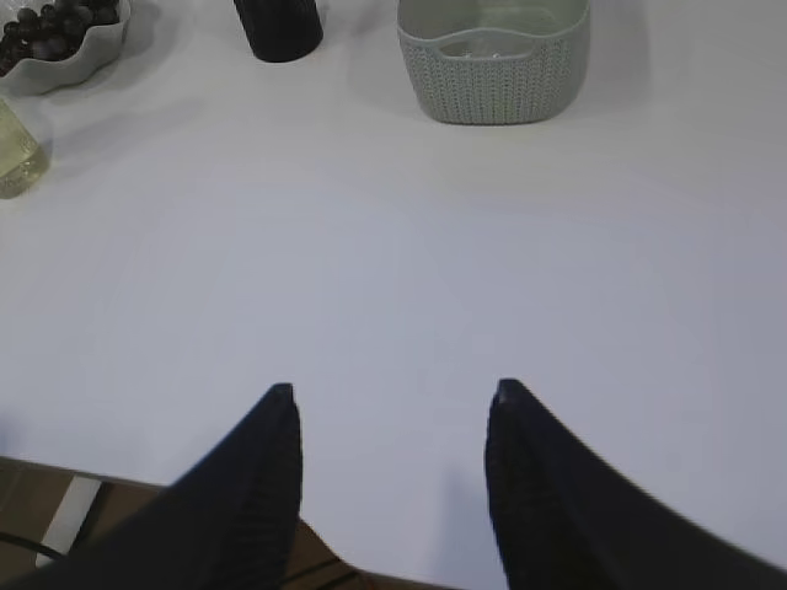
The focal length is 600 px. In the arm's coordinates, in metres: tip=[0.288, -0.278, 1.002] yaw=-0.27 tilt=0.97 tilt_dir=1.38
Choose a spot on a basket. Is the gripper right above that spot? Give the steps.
Basket: at (498, 55)
Where the gripper would land: (439, 547)
Offset right in the picture ≈ 0.065 m
Offset up in the picture ≈ 0.328 m
Picture right, in the arm's axes = (cos(yaw), sin(yaw)) = (cos(-0.27), sin(-0.27)) = (0.964, -0.267)
Picture up, in the arm's axes = (-sin(yaw), cos(yaw)) = (0.267, 0.964)
Move = offset right × picture right + offset up × picture up = 0.065 × (0.964, -0.267) + 0.328 × (0.267, 0.964) = (0.150, 0.299) m
New position = tip + move = (0.288, -0.278) + (0.150, 0.299) = (0.438, 0.021) m
Distance to move = √(0.150² + 0.299²) = 0.335 m
Lined up (within 0.02 m)? 0.335 ≥ 0.02, so no
